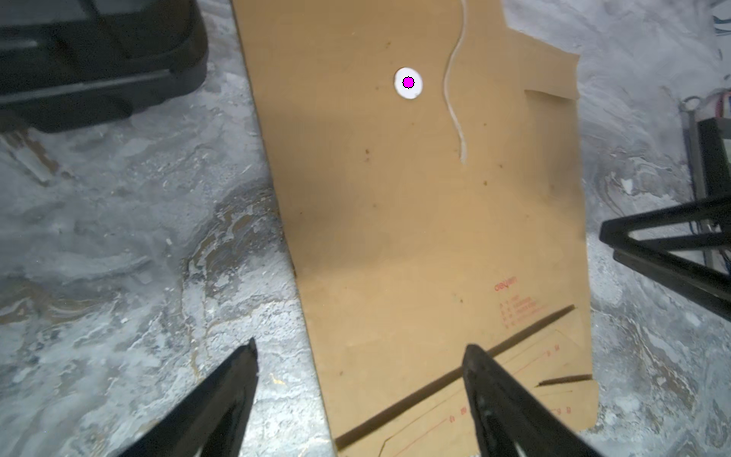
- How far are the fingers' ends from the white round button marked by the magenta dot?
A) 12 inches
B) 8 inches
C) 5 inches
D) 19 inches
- B)
